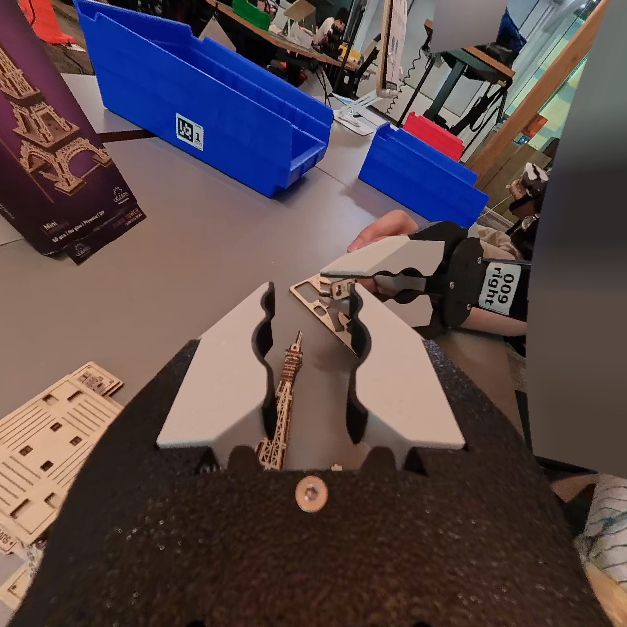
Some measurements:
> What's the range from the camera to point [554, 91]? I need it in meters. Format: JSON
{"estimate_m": 2.569}
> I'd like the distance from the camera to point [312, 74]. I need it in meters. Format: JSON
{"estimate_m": 3.425}
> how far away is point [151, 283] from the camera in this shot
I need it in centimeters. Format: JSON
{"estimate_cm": 22.0}
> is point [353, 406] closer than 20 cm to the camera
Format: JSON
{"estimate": true}
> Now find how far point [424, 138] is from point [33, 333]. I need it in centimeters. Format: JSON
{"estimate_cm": 143.2}
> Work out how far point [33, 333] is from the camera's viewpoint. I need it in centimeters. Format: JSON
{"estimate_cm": 16.4}
